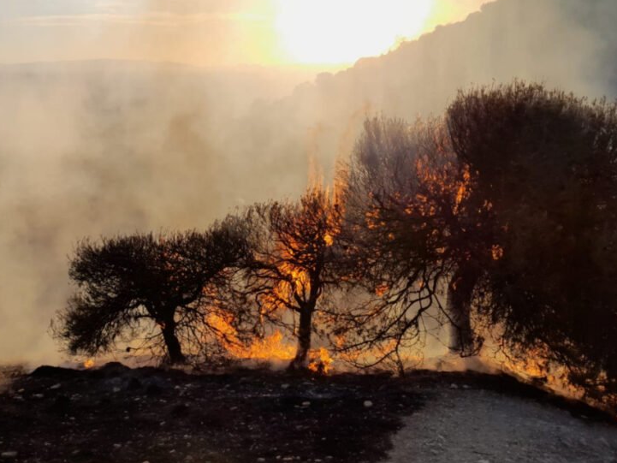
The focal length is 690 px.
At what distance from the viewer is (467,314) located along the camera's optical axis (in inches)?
1074

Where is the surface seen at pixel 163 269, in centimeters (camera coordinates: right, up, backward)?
(-636, -165, -3011)

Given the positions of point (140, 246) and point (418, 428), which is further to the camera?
point (140, 246)

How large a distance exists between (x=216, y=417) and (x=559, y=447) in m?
10.4

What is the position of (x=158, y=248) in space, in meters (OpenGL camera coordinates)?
(-6.57, -0.75, -30.25)

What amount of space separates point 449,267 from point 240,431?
1033 cm

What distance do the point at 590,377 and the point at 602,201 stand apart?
6.00 m

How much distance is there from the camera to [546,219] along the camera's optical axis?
75.9 feet

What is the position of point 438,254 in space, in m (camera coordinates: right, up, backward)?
(4.83, -0.86, -25.74)

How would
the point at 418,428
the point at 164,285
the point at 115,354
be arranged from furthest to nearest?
the point at 115,354, the point at 164,285, the point at 418,428

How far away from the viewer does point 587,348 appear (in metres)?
23.3

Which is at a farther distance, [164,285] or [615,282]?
[164,285]

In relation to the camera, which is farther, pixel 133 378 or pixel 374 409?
pixel 133 378

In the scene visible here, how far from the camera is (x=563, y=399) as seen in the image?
79.0 ft

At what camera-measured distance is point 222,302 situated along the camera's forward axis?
30.5 m

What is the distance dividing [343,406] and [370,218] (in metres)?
7.09

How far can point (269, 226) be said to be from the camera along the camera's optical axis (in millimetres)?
29496

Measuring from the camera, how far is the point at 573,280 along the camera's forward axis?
23.5 meters

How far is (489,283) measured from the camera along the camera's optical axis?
2496 cm

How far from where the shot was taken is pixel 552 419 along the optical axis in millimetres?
21596

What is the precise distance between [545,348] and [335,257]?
8.58m

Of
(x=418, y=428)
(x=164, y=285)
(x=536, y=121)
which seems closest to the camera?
(x=418, y=428)

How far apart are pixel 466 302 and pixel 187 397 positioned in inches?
441
